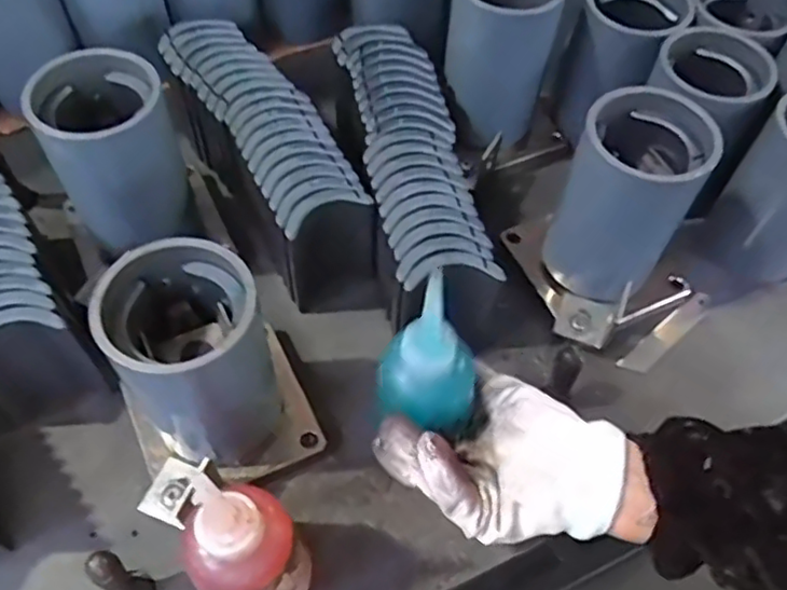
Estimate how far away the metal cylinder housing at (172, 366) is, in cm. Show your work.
Edges: (190, 237), (190, 460)
Physical size ≈ 13.1 cm
Apparent size = 460 - 237 = 223 px
Focal length ≈ 680 px
Depth = focal length · physical size / apparent size = 680 · 13.1 / 223 = 39.9 cm
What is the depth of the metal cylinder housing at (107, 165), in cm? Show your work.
Edges: (76, 50), (137, 247)
Physical size ≈ 14.0 cm
Apparent size = √((137 - 76)² + (247 - 50)²) = 206 px
Depth = focal length · physical size / apparent size = 680 · 14.0 / 206 = 46.2 cm
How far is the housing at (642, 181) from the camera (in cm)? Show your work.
Edges: (680, 95), (563, 288)
Physical size ≈ 15.6 cm
Apparent size = √((680 - 563)² + (288 - 95)²) = 226 px
Depth = focal length · physical size / apparent size = 680 · 15.6 / 226 = 46.9 cm
